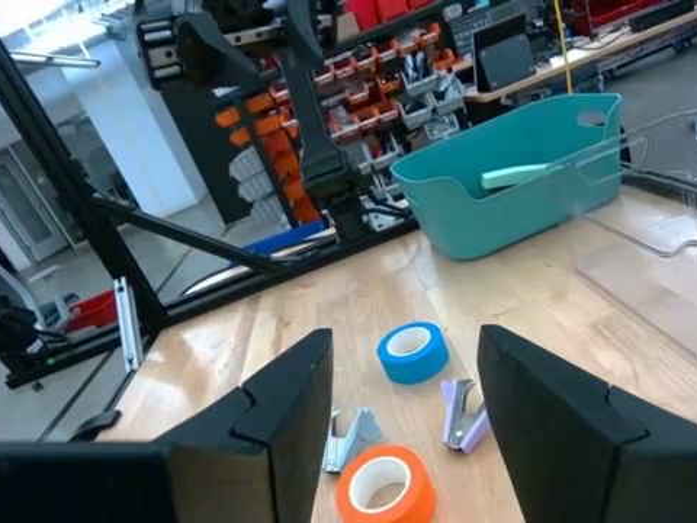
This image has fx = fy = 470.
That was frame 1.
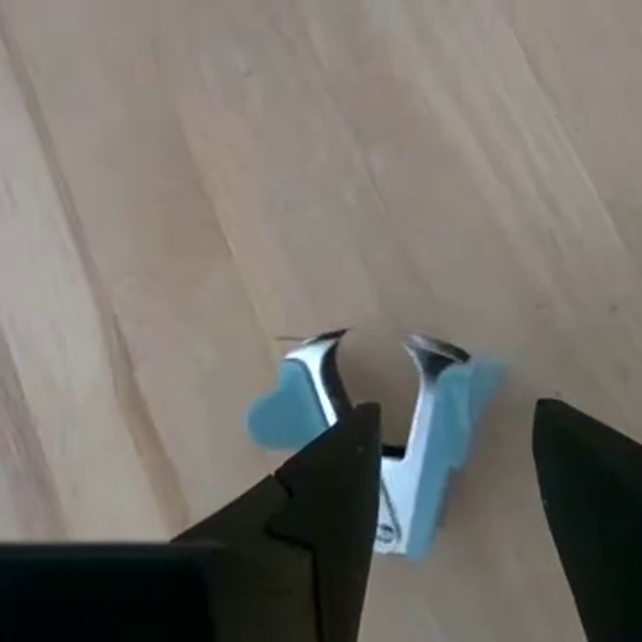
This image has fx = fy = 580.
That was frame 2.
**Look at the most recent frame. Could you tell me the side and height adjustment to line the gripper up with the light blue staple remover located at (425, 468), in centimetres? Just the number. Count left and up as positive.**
[0.5, -1.6]

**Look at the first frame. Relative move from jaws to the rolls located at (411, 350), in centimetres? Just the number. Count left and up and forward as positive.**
[-3.8, -18.2, 30.2]

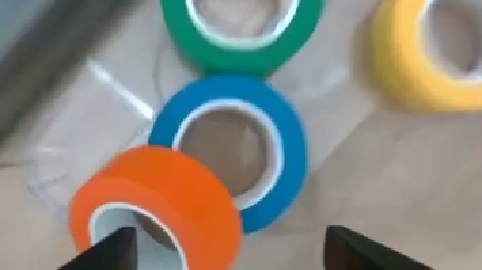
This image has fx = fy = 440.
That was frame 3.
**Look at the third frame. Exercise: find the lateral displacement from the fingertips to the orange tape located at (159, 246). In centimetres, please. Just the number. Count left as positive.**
2.0

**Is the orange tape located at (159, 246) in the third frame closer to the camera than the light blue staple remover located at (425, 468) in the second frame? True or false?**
false

